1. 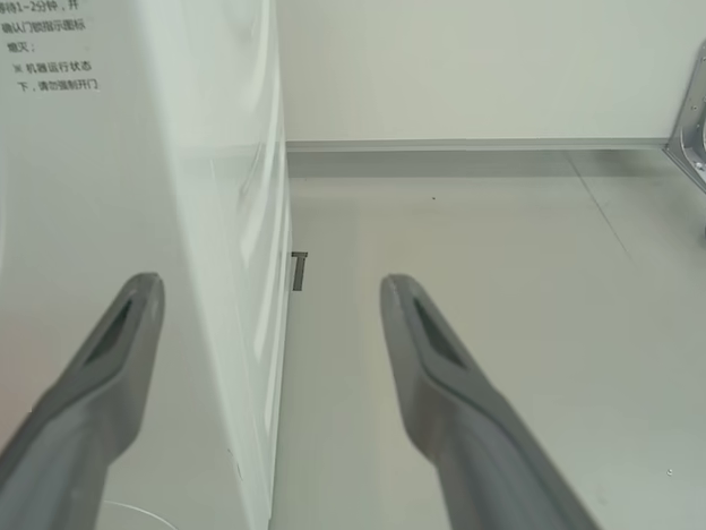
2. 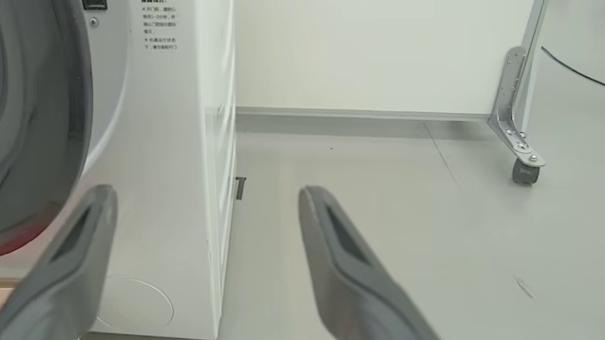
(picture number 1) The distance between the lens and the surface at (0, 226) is 0.206 metres.
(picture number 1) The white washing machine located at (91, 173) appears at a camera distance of 0.192 metres.
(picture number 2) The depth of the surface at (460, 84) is 1.091 metres.
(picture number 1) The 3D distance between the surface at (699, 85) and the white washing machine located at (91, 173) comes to 0.879 metres.
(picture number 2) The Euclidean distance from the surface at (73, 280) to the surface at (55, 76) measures 0.293 metres.
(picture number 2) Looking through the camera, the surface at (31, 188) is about 0.373 metres away.
